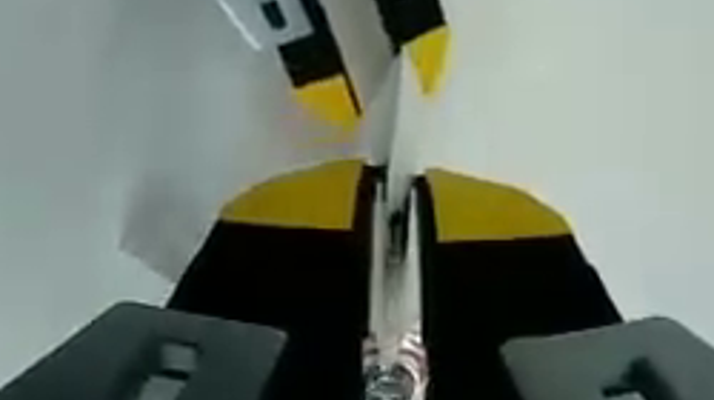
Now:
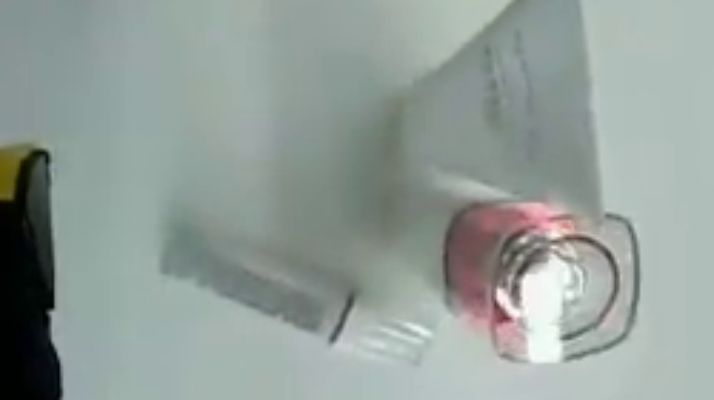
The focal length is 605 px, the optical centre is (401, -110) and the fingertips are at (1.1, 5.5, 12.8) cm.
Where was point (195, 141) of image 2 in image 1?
[170, 129]
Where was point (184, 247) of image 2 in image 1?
[144, 228]
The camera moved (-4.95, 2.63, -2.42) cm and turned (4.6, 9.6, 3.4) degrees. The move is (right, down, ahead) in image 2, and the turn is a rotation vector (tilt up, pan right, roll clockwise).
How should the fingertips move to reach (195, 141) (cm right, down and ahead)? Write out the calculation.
Same point in image 1: (170, 129)
Lens distortion: significant, but it mostly cancels in the depth
Without the rotation = (170, 129) rotated by (-4.6, -9.6, -3.4) degrees = (51, 229)
Shift in x = 51 - 195 = -144 px
Pixels from centre = 51 - 401 = -350 px
Depth = (focal length × move right - pixels from centre × move ahead) / shift = (605 × (-4.95) - (-350) × (-2.42)) / (-144) = (-2994.75 - 847) / (-144) = -3841.75 / (-144) = 26.7 cm
Right of the camera ≈ -10.1 cm
Down from the camera ≈ 12.4 cm
Offset = (right, down, depth) - fingertips = (-10.1, 12.4, 26.7) - (1.1, 5.5, 12.8) = (-11.2, 6.9, 13.9) cm
If I closed now, would that point be between the fingertips? no
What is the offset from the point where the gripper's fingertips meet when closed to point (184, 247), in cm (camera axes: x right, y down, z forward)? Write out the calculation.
Same point in image 1: (144, 228)
Lens distortion: too large to triangulate
Depth ≈ 21.8 cm
Right of the camera ≈ -9.5 cm
Down from the camera ≈ 15.6 cm
Offset = (right, down, depth) - fingertips = (-9.5, 15.6, 21.8) - (1.1, 5.5, 12.8) = (-10.6, 10.1, 9.0) cm
If I closed now, would that point be between the fingertips? no
